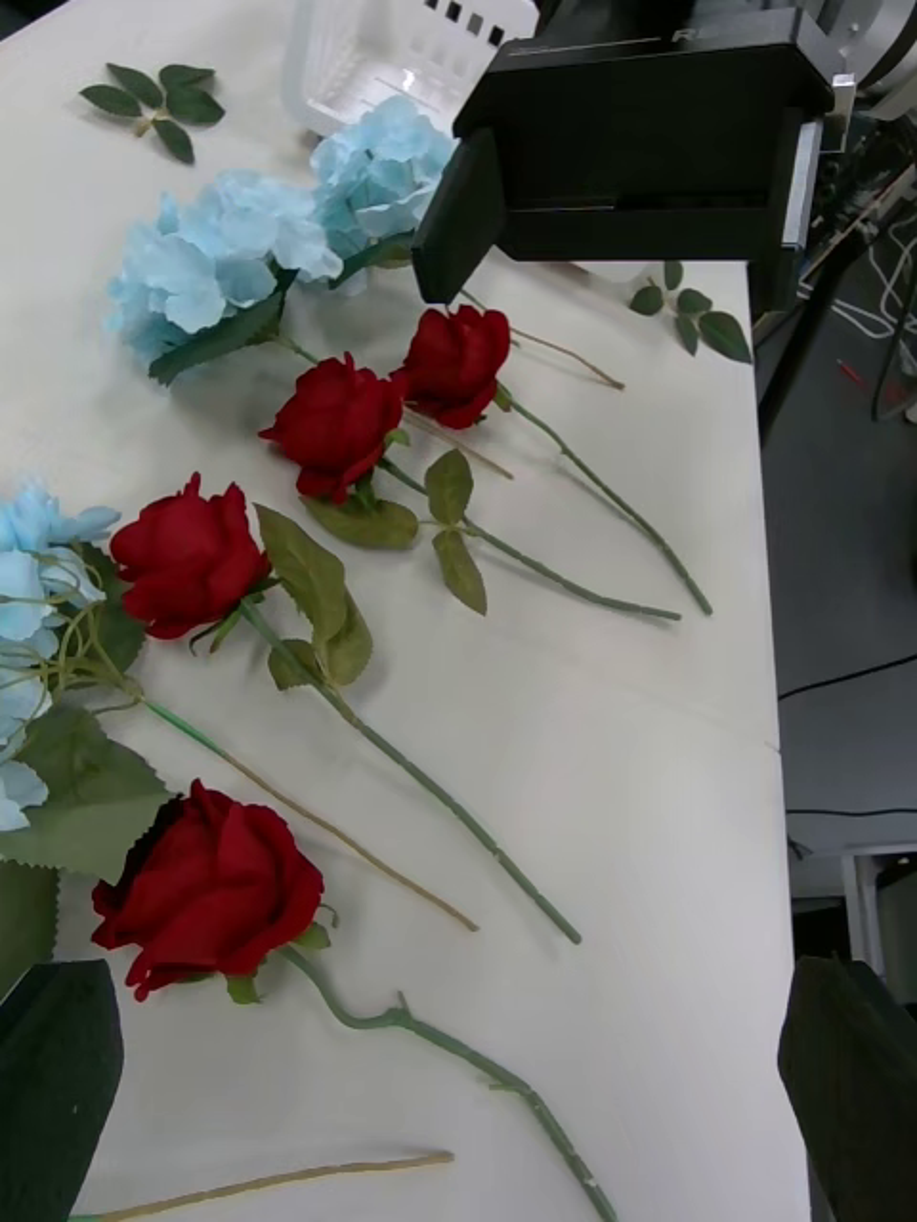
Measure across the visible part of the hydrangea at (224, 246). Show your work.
Real span ≈ 13.4 cm
Edges: (113, 297), (313, 207)
Span in pixels = √((313 − 113)² + (297 − 207)²) = 219 px
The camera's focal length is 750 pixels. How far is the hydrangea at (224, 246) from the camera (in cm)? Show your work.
Depth = focal length × real span / span in pixels = 750 × 13.4 / 219 = 45.9 cm
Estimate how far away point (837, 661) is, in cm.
179.5
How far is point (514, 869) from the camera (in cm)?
39.5
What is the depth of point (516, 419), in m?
0.59
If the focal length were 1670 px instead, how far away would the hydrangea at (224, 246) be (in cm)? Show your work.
Depth = focal length × real span / span in pixels = 1670 × 13.4 / 219 = 102.2 cm
